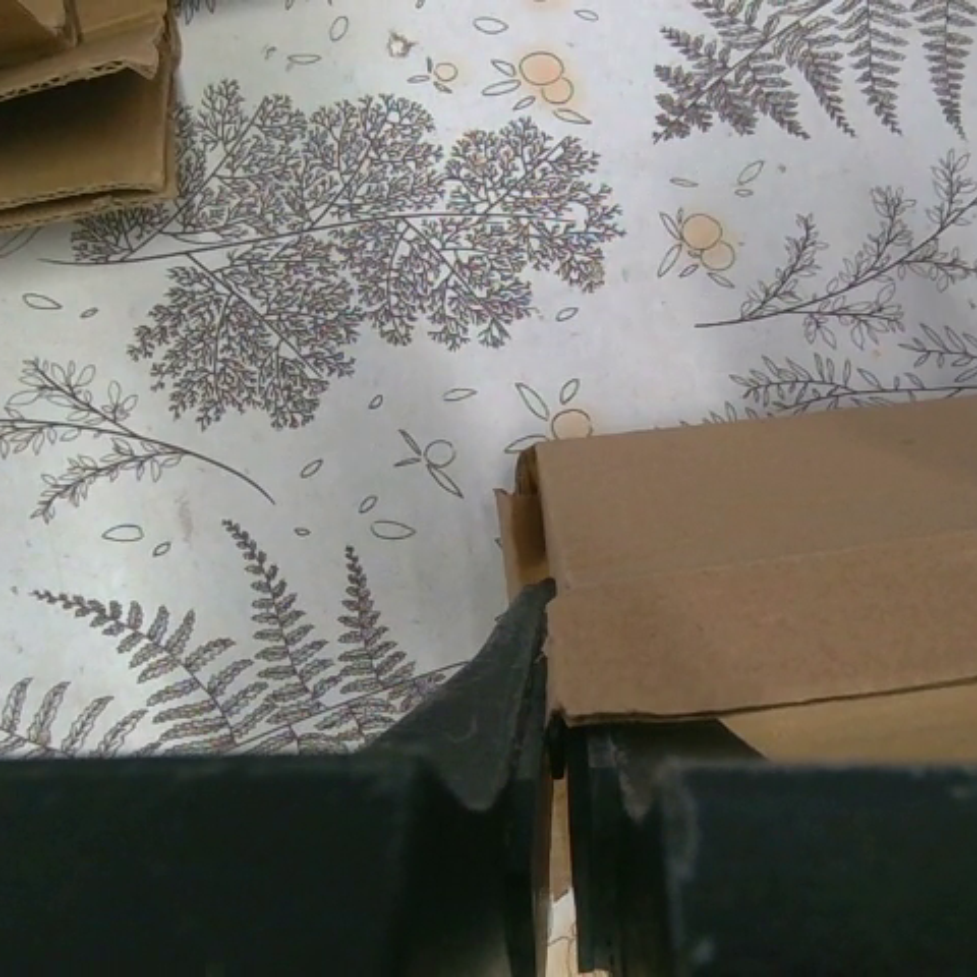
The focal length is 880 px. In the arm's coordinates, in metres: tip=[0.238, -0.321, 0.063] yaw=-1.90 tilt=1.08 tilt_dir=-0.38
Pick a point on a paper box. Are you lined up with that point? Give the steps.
Paper box: at (914, 581)
Where the gripper would land, going straight down: (551, 626)
Offset right in the image: about 0.034 m
Offset up in the image: about -0.001 m
Image right, in the arm's axes = (cos(yaw), sin(yaw)) = (cos(-1.90), sin(-1.90)) = (-0.323, -0.946)
Image up, in the arm's axes = (-sin(yaw), cos(yaw)) = (0.946, -0.323)
Move = offset right * image right + offset up * image up = 0.034 * (-0.323, -0.946) + (-0.001) * (0.946, -0.323) = (-0.012, -0.032) m
Target = tip + move = (0.238, -0.321) + (-0.012, -0.032) = (0.226, -0.353) m
Distance to move = sqrt((-0.012)^2 + (-0.032)^2) = 0.034 m
Lined up (within 0.02 m)? 0.034 >= 0.02, so no
